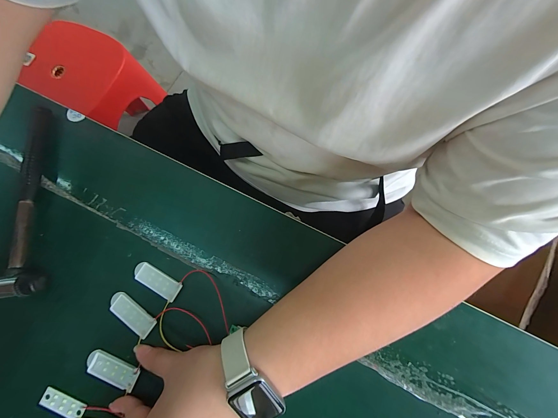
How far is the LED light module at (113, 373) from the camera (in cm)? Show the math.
Edges: (87, 358), (135, 381)
Real span ≈ 5.5 cm
Span in pixels = sqrt((135 - 87)^2 + (381 - 358)^2) = 53 px
Focal length ≈ 250 px
Depth = focal length * real span / span in pixels = 250 * 5.5 / 53 = 25.9 cm
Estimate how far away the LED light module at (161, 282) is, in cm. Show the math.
Edges: (135, 266), (177, 294)
Real span ≈ 5.5 cm
Span in pixels = sqrt((177 - 135)^2 + (294 - 266)^2) = 50 px
Depth = focal length * real span / span in pixels = 250 * 5.5 / 50 = 27.5 cm
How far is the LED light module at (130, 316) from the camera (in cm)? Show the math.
Edges: (112, 295), (150, 332)
Real span ≈ 5.5 cm
Span in pixels = sqrt((150 - 112)^2 + (332 - 295)^2) = 53 px
Depth = focal length * real span / span in pixels = 250 * 5.5 / 53 = 25.9 cm
